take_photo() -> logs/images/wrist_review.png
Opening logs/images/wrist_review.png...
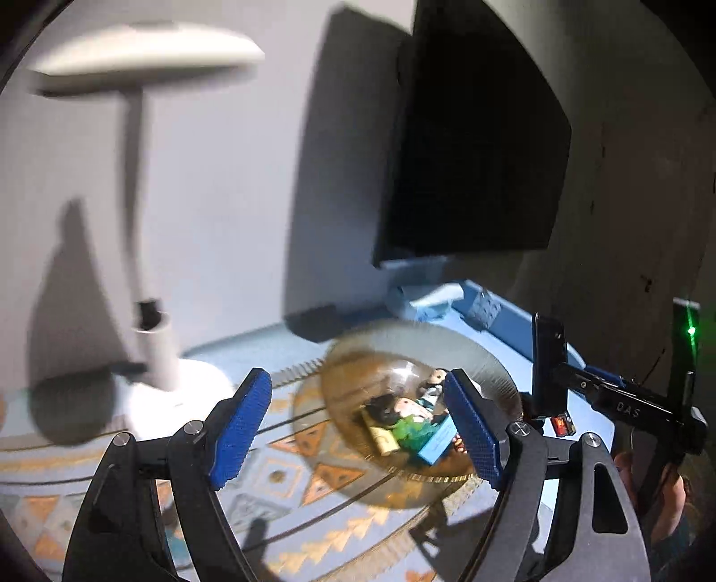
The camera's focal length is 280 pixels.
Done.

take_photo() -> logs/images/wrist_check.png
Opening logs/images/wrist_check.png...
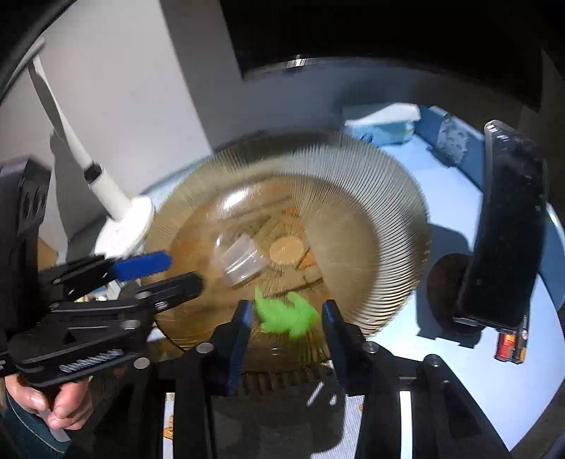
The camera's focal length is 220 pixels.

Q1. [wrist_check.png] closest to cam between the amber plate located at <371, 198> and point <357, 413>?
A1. point <357, 413>

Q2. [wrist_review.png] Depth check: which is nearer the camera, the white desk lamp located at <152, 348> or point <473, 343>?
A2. the white desk lamp located at <152, 348>

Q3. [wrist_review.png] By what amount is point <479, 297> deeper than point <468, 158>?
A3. 0.198 meters

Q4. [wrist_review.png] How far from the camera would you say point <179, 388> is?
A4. 0.296 meters

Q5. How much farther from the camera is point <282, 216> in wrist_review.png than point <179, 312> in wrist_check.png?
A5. 0.196 meters

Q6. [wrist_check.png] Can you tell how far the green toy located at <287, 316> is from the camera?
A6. 0.186 meters

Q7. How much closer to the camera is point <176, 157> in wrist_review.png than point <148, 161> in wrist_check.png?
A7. 0.095 meters

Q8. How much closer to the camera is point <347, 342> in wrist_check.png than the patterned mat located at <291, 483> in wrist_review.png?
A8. 0.164 meters

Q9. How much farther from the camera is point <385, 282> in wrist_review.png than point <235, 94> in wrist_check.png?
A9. 0.282 meters

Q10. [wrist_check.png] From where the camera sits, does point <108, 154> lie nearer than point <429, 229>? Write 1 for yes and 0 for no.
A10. 0

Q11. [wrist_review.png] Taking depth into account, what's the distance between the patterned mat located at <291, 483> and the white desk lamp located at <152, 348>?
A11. 0.218 meters

